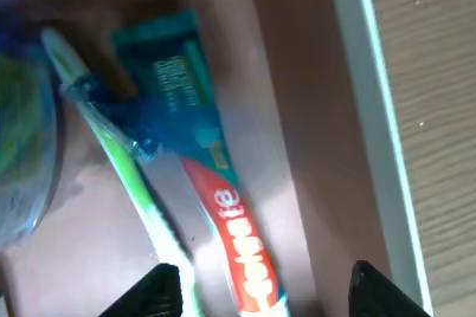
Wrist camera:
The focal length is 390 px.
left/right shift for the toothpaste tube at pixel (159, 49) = left by 3.7 cm
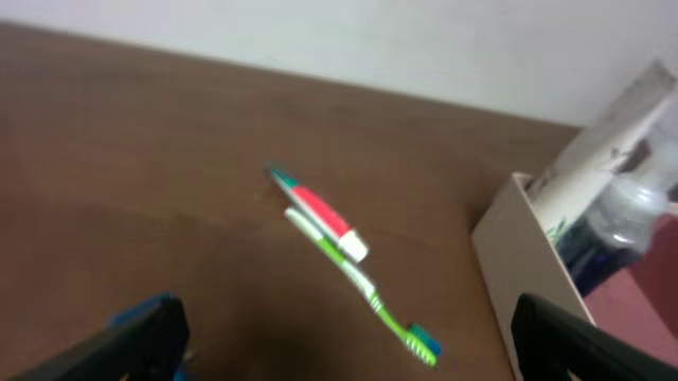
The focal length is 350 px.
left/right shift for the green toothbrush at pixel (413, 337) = right by 5.7 cm
